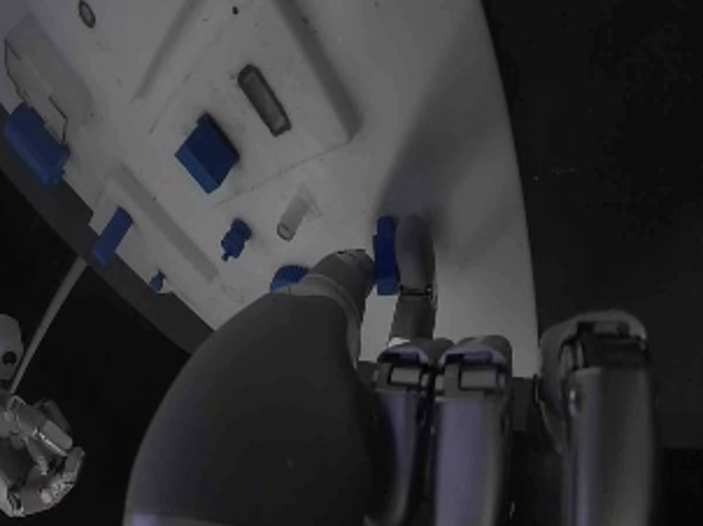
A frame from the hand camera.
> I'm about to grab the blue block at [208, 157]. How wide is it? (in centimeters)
2.0 centimeters
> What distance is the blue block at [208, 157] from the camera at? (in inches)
4.7 inches
